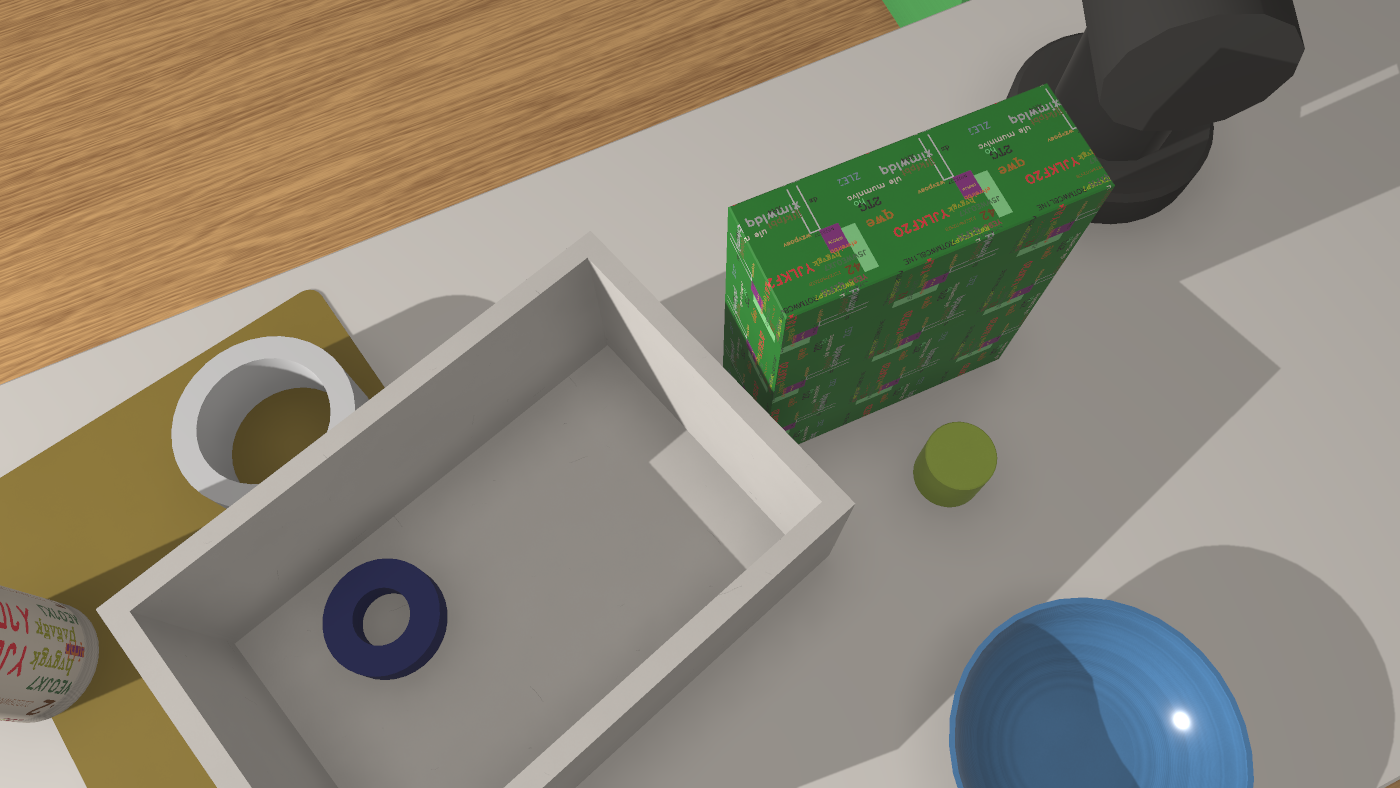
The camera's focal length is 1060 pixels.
Q1. Can you tell if the box at (903, 261) is closer to the camera than the cylinder at (954, 464)? True or false?
A1. True.

Q2. I want to know how far pixel (697, 31) is from the camera. Answer in a sentence.
A2. Its depth is about 72.1 inches.

Q3. please estimate depth for pixel (618, 677)
Tell me briefly.
A3. Around 23.5 inches.

Q4. Is pixel (478, 390) farther from the camera than pixel (754, 578)? True or false?
A4. True.

Q5. How far is pixel (486, 100) from me, looking through this camera? Tell me briefly.
A5. Approximately 70.3 inches.

